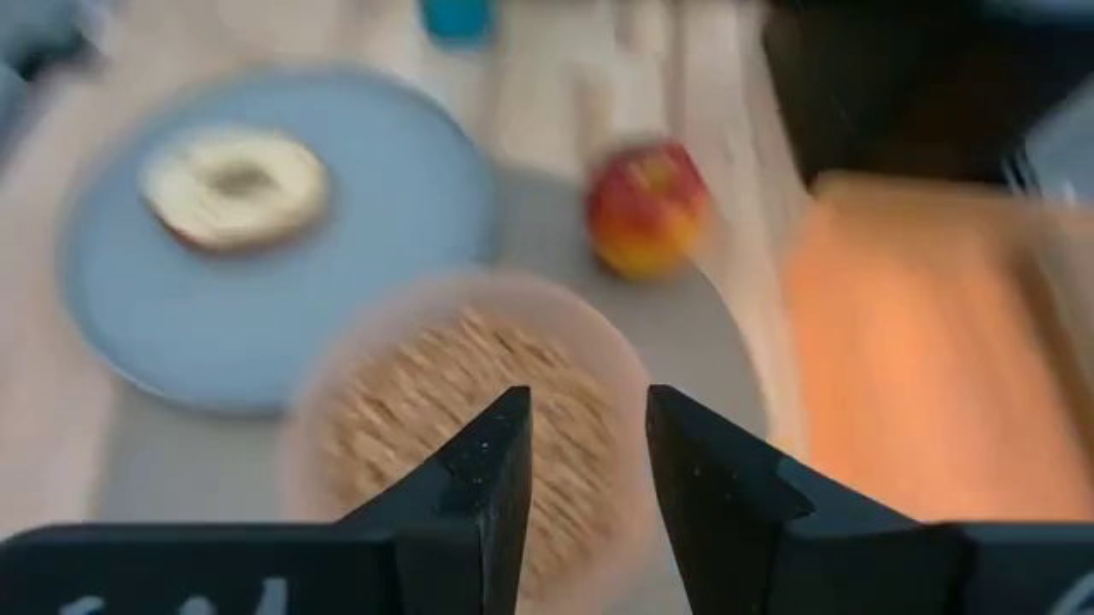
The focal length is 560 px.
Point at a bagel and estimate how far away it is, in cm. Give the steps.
Position in the image: (233, 180)
Edge pixels: (144, 189), (327, 189)
Size in the image = 327 − 144 = 183 px
Actual size ≈ 11.2 cm
Distance = focal length × actual size ÷ size in the image = 560 × 11.2 ÷ 183 = 34.3 cm
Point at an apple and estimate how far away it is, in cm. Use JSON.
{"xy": [646, 199], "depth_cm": 30.3}
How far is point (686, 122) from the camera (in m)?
0.438
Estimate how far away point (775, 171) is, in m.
0.421
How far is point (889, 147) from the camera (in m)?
0.359
